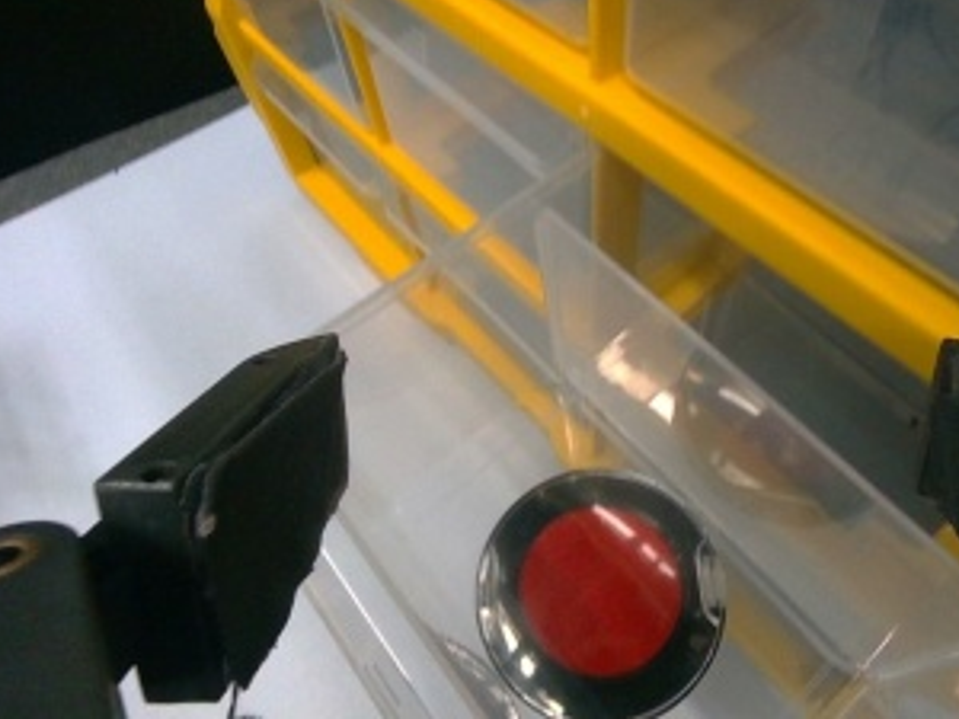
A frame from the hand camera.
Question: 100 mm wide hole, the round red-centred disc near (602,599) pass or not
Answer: yes

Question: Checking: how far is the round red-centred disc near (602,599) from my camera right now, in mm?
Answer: approximately 166 mm

